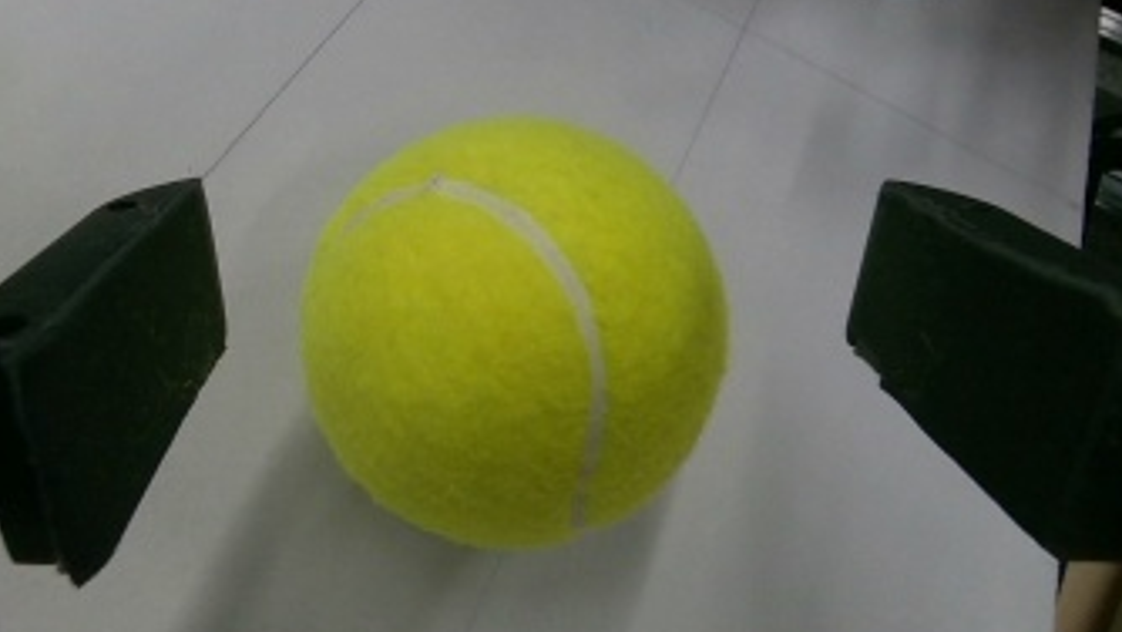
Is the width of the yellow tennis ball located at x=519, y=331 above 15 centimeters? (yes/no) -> No.
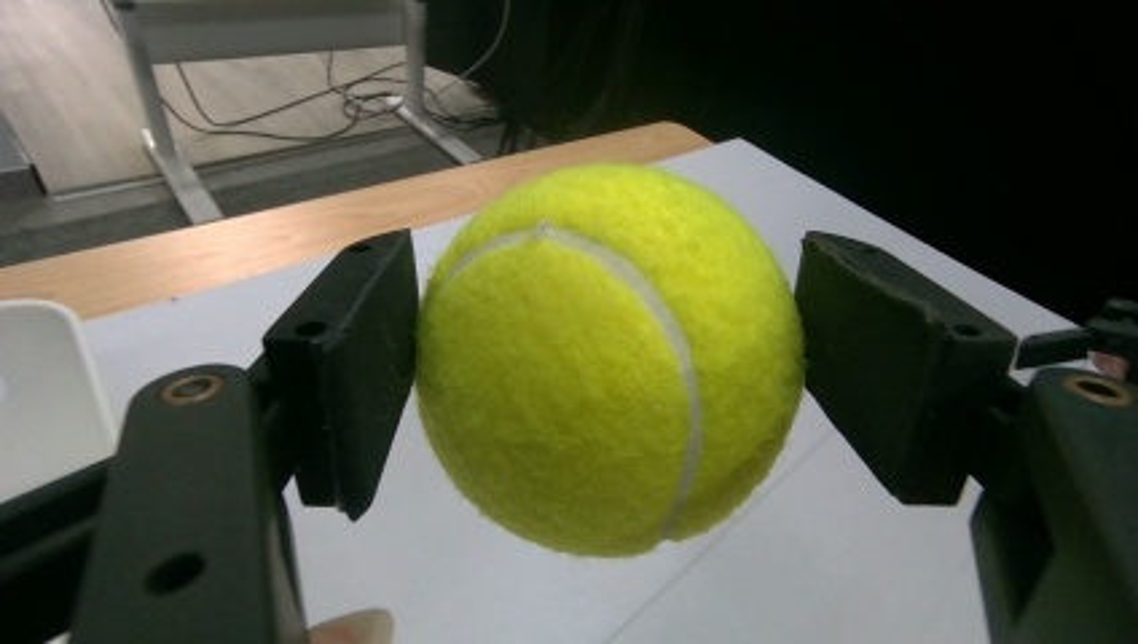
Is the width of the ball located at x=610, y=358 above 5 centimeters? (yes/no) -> Yes.
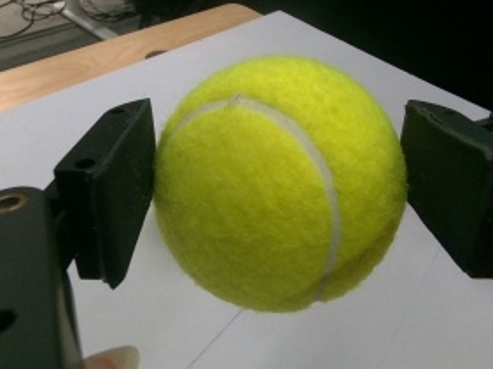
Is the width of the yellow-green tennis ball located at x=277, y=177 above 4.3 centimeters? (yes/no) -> Yes.
